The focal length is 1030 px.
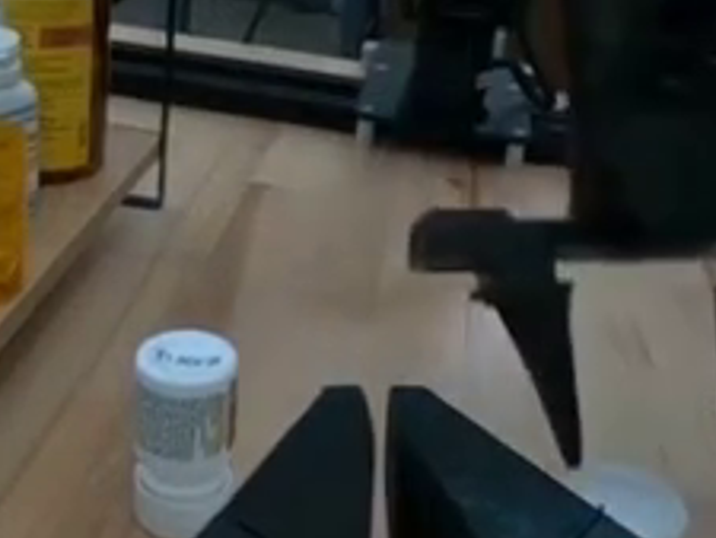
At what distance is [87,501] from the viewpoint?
36.9cm

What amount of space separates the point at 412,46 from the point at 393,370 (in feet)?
1.194

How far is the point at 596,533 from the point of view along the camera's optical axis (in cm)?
7.4

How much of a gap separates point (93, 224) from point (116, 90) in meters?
0.306

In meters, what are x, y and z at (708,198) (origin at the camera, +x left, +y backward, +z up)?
(-0.114, -0.344, 0.023)

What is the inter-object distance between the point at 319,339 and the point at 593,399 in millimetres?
130

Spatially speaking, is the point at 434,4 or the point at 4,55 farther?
the point at 434,4

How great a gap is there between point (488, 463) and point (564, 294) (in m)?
0.301

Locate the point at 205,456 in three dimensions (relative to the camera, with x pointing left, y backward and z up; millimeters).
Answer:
(52, -347, -64)

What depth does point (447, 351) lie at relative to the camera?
500mm

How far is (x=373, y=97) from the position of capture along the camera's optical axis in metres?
0.755

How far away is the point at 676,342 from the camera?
21.20 inches

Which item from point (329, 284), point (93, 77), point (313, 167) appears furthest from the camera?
point (313, 167)

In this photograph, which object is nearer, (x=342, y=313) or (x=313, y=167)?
(x=342, y=313)

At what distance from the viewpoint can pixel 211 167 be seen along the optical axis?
666 millimetres

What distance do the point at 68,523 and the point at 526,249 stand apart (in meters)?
0.190

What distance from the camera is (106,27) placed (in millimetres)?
488

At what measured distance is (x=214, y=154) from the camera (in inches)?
26.89

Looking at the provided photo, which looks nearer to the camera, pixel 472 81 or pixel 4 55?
pixel 4 55

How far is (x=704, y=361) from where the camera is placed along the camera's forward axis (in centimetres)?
52.6

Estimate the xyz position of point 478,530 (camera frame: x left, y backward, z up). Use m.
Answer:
(-0.009, -0.075, -0.019)

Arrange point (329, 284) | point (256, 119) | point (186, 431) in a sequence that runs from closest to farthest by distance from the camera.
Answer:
point (186, 431), point (329, 284), point (256, 119)

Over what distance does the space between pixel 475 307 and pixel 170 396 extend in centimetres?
24.7
